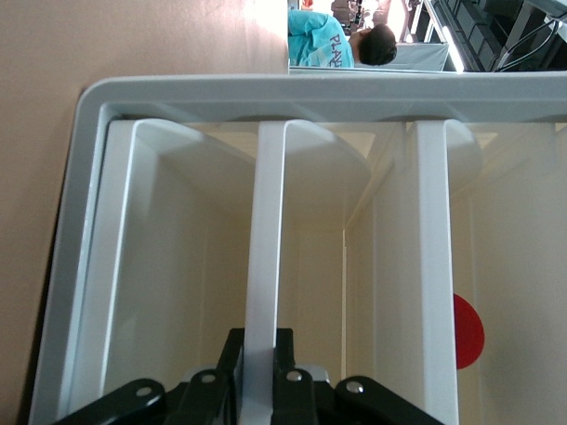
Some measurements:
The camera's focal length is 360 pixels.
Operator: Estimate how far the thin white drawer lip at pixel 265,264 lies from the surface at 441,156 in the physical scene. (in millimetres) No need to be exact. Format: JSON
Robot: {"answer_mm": 87}
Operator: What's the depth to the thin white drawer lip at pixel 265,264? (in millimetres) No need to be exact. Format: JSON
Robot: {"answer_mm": 150}
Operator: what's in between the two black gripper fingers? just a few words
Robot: a white upright panel
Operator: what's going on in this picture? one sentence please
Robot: a black robot gripper is reaching into a grey-rimmed container split into white compartments, with a person in a teal shirt in the background.
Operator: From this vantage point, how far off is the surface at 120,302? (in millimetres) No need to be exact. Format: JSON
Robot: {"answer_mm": 159}
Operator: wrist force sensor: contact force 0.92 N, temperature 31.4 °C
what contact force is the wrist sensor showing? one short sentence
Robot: the contact force is 0.92 N.
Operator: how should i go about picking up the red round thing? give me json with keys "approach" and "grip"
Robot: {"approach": "move clear of the container walls, then come in slowly from the open side", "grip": "gentle, since the material isn't clear"}
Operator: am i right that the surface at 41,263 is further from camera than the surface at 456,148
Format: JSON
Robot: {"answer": false}
